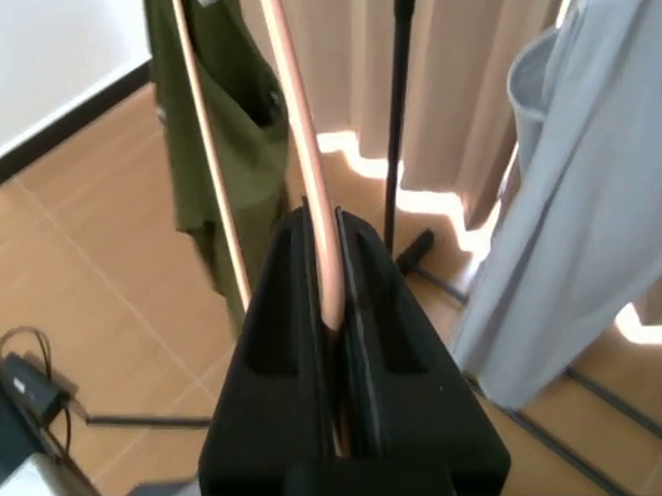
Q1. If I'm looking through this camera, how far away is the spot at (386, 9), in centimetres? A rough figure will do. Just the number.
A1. 101

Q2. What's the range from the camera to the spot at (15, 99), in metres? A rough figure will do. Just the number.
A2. 1.48

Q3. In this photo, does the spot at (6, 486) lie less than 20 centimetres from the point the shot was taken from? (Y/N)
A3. N.

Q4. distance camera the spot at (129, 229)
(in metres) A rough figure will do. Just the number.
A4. 1.37

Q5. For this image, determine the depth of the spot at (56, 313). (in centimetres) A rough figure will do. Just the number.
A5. 125

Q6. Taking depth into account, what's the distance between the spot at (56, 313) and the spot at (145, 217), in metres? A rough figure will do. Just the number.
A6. 0.36

